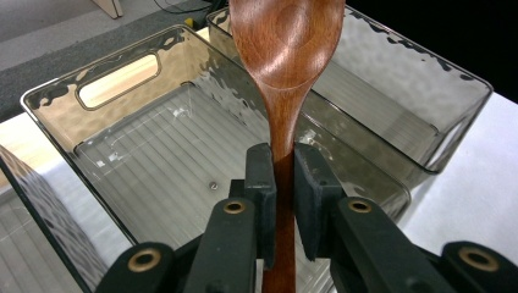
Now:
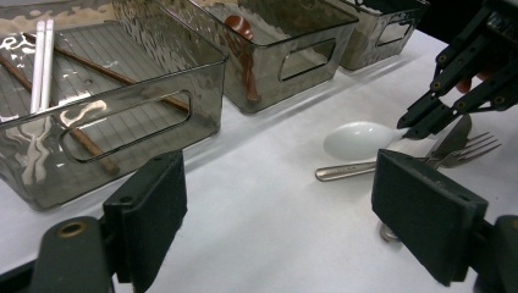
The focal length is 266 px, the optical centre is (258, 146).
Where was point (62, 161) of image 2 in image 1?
out of view
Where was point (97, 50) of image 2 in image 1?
[12, 266]
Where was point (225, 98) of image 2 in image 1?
out of view
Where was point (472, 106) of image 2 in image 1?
moved
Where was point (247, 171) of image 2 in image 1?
out of view
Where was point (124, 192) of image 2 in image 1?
on the gripper
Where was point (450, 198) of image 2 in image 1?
on the gripper
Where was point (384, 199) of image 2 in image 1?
on the gripper
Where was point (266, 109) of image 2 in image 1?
out of view
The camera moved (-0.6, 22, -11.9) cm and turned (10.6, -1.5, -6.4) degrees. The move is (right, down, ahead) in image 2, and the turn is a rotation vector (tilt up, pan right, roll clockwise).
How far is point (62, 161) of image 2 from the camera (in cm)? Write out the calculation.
Same point in image 1: out of view, so can't triangulate
Depth by eye ≈ 15.9 cm
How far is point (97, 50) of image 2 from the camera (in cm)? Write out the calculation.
Same point in image 1: (12, 266)
Lens distortion: small
Without the rotation = (12, 266) rotated by (-10.6, 1.5, 6.4) degrees = (-14, 296)
Disparity in y = 296 - 50 = 246 px
Pixels from centre = 296 - 146 = 150 px
Depth = (focal length * move down - pixels from centre * move ahead) / disparity = (266 * 22 - 150 * (-11.9)) / 246 = (5852 - (-1785)) / 246 = 7637 / 246 = 31.0 cm
